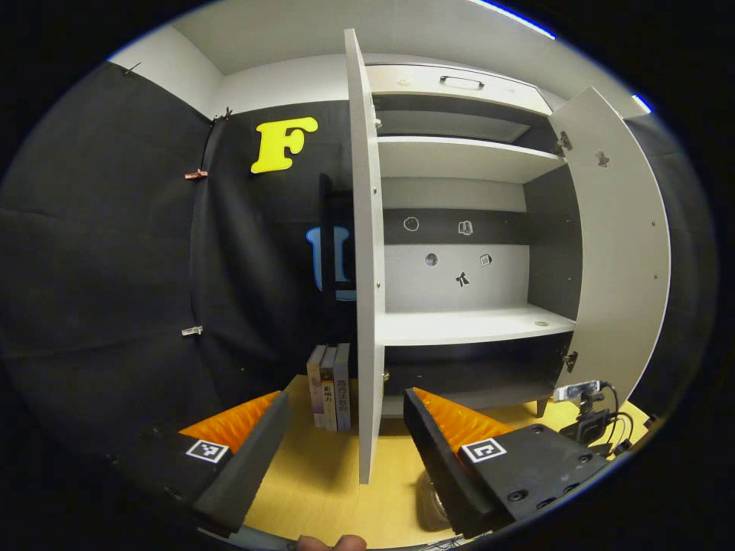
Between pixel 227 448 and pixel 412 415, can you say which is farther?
pixel 412 415

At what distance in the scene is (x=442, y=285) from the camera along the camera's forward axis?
727 millimetres

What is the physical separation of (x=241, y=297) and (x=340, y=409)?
61.3cm

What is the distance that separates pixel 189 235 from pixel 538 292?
1248 millimetres

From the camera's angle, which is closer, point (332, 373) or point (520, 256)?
point (332, 373)

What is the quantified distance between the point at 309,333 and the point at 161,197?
83.1 cm

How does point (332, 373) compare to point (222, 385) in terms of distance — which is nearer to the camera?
point (332, 373)

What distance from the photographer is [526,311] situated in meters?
0.590

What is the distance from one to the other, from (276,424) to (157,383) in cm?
81.9

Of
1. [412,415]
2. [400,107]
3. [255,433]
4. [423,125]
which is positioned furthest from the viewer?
[423,125]

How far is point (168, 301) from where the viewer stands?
64.2cm

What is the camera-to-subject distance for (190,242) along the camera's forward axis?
0.762 metres

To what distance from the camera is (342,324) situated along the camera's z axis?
0.949 meters

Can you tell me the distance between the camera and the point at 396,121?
580 mm

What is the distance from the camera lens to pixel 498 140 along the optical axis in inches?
24.87

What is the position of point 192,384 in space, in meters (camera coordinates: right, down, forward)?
(-0.664, 0.482, 0.677)

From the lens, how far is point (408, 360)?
2.359ft

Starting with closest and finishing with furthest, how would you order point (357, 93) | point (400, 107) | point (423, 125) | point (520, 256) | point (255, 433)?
point (255, 433)
point (357, 93)
point (400, 107)
point (423, 125)
point (520, 256)

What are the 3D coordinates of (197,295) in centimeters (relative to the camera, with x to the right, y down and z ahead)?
(-64.6, 8.8, 77.3)

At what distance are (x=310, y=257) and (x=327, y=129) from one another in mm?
661

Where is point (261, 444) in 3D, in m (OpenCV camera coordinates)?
(-0.048, 0.092, 0.082)

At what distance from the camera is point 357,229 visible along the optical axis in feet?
0.632

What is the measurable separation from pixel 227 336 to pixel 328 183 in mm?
808
